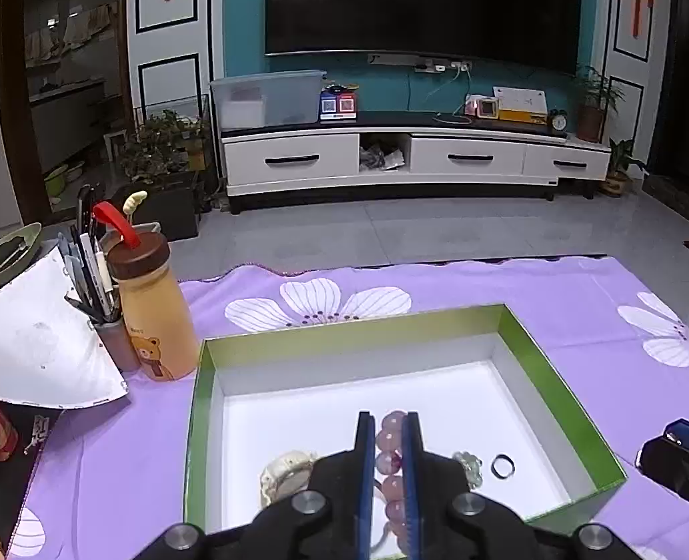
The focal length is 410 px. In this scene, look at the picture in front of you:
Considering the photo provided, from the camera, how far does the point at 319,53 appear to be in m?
1.746

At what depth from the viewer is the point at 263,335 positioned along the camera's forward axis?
0.335m

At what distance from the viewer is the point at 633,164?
2.230m

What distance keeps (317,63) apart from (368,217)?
2.750ft

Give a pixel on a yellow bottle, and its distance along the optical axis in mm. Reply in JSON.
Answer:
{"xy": [153, 316], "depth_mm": 355}

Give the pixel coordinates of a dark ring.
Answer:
(502, 466)

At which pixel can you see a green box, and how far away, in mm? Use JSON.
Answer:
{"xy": [559, 393], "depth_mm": 275}

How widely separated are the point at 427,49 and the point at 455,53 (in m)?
0.146

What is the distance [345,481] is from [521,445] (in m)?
0.281

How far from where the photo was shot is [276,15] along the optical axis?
5.321 feet

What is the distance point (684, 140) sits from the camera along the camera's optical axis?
2.044 meters

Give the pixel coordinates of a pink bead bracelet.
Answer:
(392,464)

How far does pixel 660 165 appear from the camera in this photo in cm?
220.9

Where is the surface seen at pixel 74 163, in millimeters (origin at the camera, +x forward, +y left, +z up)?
(2816, 2292, 1028)

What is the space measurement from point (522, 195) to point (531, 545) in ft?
7.390

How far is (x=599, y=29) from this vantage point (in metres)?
1.737

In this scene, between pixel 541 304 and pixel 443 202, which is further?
pixel 443 202

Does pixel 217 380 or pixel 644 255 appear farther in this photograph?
pixel 644 255

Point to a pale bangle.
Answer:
[284, 473]

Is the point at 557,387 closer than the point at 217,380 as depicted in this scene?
Yes

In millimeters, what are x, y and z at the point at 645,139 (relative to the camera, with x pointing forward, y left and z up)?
(2132, -2008, 1028)

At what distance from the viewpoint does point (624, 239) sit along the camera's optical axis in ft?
5.491
